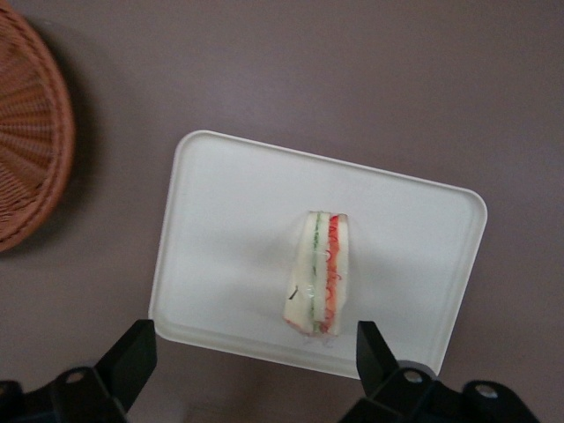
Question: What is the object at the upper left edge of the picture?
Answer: A woven basket

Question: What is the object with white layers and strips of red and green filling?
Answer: It is a sandwich in clear wrapping.

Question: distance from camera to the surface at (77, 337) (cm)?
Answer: 44.2 centimeters

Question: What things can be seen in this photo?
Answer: A wrapped sandwich on a white tray, part of a woven basket, and two black gripper fingers are in view on a brownish-grey surface.

